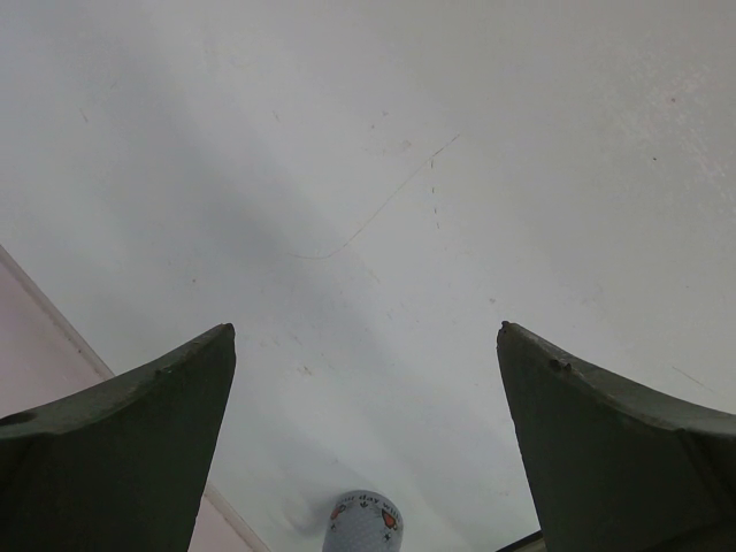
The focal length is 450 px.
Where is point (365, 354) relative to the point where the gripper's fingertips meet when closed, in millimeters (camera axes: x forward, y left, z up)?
(233, 4, -46)

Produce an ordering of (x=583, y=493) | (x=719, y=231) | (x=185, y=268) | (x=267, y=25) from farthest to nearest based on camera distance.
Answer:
(x=185, y=268), (x=267, y=25), (x=719, y=231), (x=583, y=493)

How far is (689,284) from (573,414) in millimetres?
292

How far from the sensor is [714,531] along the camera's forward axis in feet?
0.20

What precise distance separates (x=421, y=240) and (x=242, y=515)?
1.102 ft

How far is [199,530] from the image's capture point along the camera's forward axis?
0.48 m

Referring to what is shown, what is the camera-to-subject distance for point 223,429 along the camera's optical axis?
0.43m

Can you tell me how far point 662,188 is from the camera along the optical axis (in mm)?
307

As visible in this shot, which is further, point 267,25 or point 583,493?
point 267,25

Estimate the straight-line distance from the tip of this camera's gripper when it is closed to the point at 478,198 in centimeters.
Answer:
21.5

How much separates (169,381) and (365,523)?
34.0 cm

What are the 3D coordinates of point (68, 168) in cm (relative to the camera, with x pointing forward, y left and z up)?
(39.6, 27.1, 9.9)

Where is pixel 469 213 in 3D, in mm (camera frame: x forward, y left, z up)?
(337, -73, 50)

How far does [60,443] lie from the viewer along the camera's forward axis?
0.07m

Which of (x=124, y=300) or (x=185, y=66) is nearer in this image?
(x=185, y=66)

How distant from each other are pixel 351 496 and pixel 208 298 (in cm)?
22.3

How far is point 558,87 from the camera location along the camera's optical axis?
11.98 inches

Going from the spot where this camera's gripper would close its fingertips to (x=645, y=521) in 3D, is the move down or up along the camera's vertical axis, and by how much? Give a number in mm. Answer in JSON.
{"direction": "down", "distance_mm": 21}

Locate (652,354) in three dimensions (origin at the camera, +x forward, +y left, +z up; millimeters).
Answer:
(336, -212, -57)

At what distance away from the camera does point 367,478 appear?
413mm

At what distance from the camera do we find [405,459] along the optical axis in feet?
1.31

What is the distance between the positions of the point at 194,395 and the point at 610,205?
30.5cm

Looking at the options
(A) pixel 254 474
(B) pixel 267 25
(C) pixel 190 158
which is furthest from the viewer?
(A) pixel 254 474

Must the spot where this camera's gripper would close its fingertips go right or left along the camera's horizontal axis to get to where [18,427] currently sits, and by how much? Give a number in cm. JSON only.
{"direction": "left", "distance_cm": 5.2}

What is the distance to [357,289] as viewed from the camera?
0.37 metres

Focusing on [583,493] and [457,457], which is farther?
[457,457]

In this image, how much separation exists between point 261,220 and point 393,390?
18.2 centimetres
